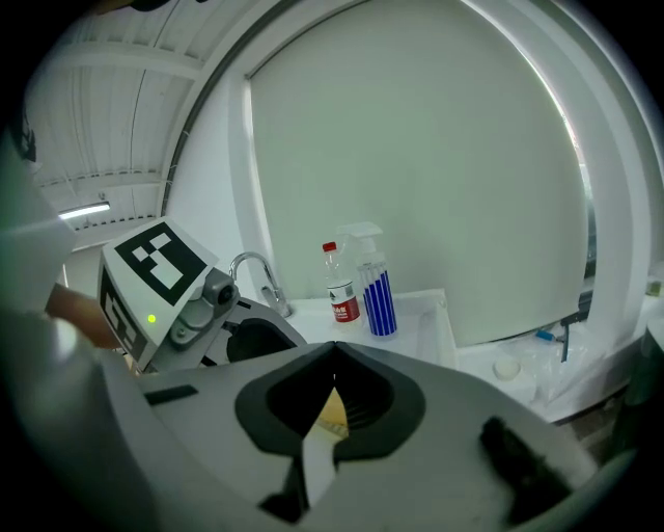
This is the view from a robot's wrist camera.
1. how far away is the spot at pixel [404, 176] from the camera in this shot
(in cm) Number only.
49.3
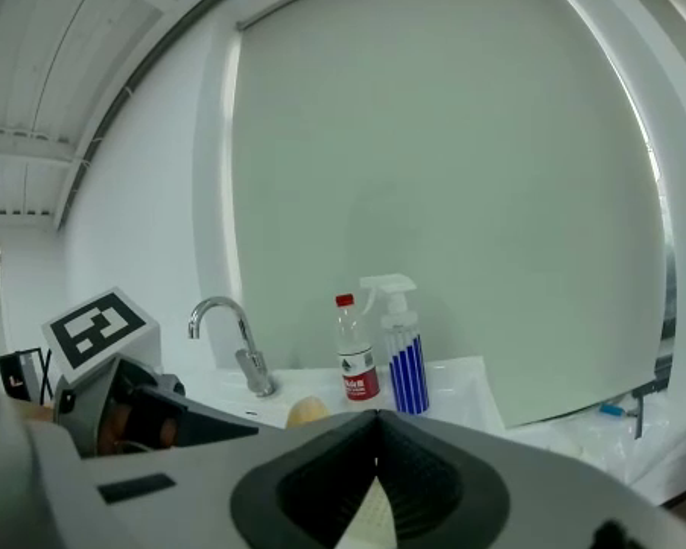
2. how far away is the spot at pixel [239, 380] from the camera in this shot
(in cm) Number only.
59.7
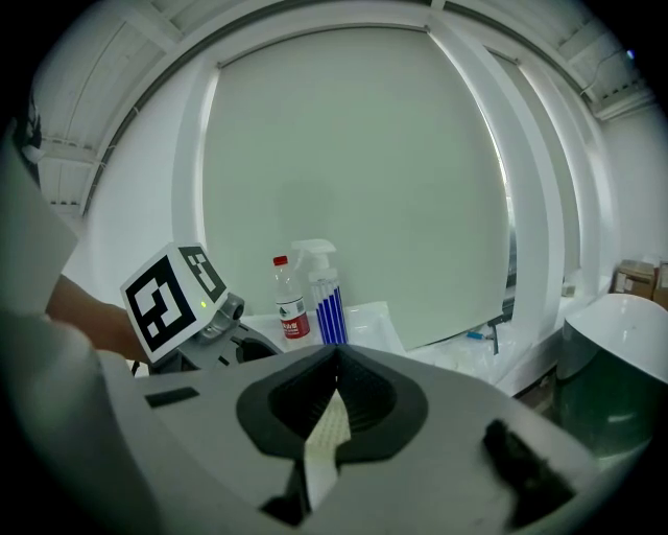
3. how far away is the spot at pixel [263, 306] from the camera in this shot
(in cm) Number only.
66.6
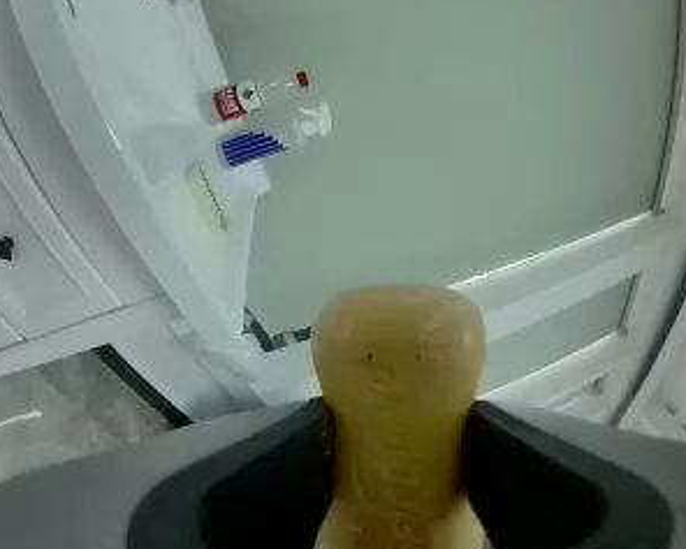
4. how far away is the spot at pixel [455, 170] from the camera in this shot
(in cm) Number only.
115.5
